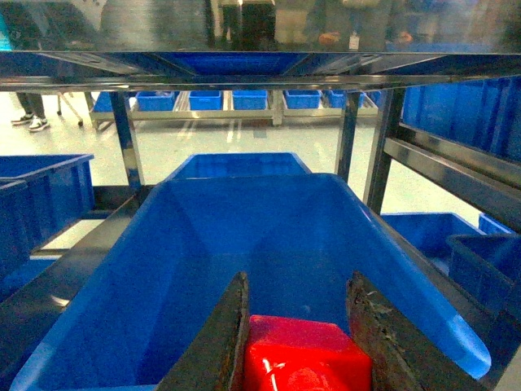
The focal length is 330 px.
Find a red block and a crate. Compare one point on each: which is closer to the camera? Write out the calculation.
Red block: at (295, 354), depth: about 7.6 cm
Crate: at (210, 164), depth: about 106.4 cm
Comparison: 7.6 < 106.4
Answer: red block
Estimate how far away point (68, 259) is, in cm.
63.4
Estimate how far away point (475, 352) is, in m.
0.230
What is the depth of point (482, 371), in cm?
22.2
